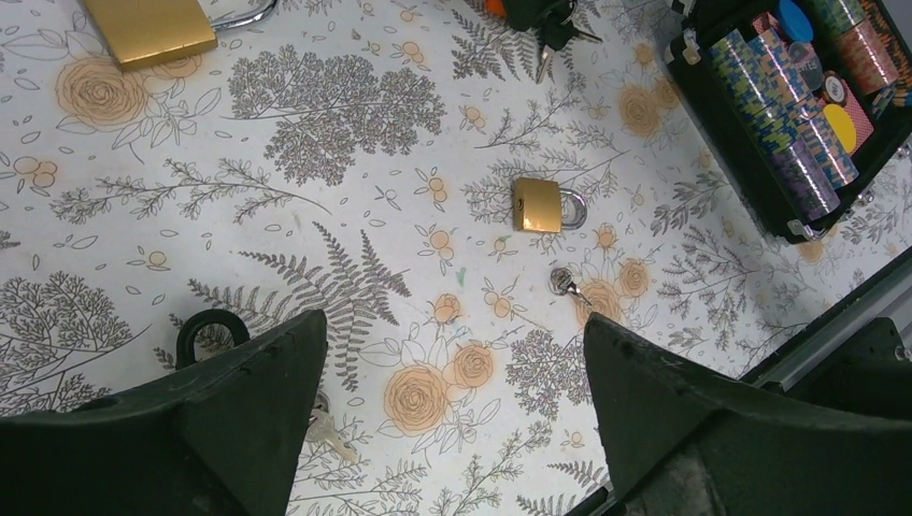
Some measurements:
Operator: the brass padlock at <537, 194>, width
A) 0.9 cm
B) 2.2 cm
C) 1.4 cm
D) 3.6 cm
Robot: D
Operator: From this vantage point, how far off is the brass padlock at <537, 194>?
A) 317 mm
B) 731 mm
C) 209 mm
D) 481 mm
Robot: A
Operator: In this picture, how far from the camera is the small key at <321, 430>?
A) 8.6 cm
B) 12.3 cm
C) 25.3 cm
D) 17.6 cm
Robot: C
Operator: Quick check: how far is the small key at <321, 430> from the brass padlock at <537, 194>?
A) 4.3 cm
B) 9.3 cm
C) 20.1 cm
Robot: C
